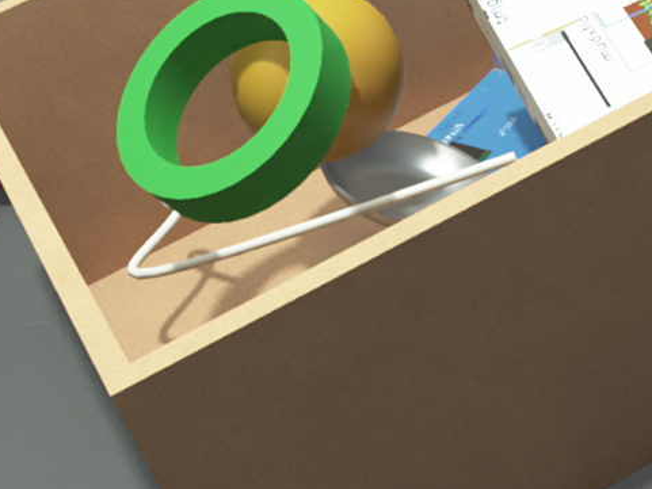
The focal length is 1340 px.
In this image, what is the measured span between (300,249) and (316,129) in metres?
0.180

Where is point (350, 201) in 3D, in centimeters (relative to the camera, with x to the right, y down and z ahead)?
(1.1, -2.0, 62.6)

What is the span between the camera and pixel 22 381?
0.702 m

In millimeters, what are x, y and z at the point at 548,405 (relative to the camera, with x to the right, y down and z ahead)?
(85, 61, 508)

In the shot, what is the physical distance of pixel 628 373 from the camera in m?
0.518

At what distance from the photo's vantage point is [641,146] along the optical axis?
460 mm

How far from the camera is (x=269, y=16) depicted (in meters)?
0.573

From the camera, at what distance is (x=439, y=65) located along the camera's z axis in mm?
771

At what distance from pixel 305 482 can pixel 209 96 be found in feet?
0.981

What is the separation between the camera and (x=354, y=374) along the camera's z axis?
1.497 ft

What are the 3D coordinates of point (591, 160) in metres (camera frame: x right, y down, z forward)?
(0.090, -0.029, 0.453)

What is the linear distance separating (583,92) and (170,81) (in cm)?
18.3

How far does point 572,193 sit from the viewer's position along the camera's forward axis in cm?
45.7

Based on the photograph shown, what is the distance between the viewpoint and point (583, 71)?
563 millimetres

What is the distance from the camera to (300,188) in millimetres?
761

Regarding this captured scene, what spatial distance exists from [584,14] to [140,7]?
226mm
